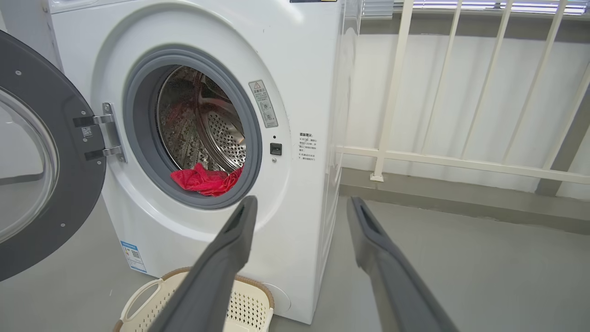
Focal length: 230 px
> is point (486, 183) further away than 800 millimeters from cam
Yes
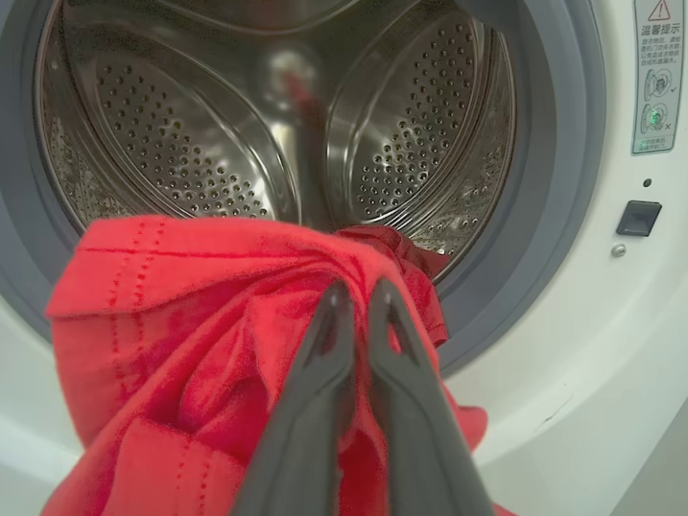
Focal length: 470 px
> is point (472, 350) further away than 600 millimeters from cam
No
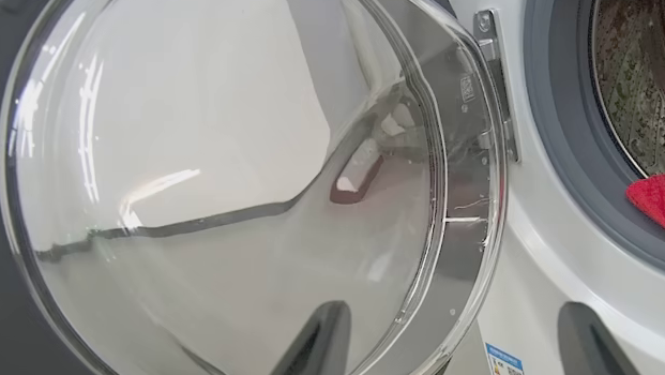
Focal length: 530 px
> is point (609, 360) further away than 100 millimeters from cam
No
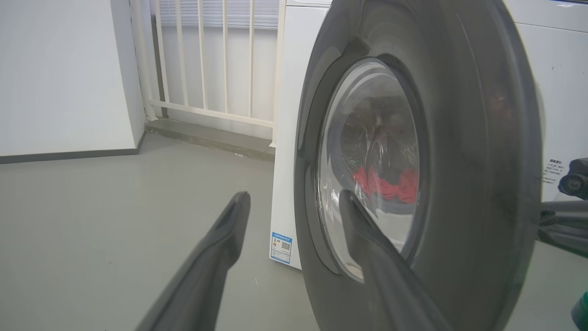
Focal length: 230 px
> is point (221, 85) further away than 900 millimeters from cam
Yes
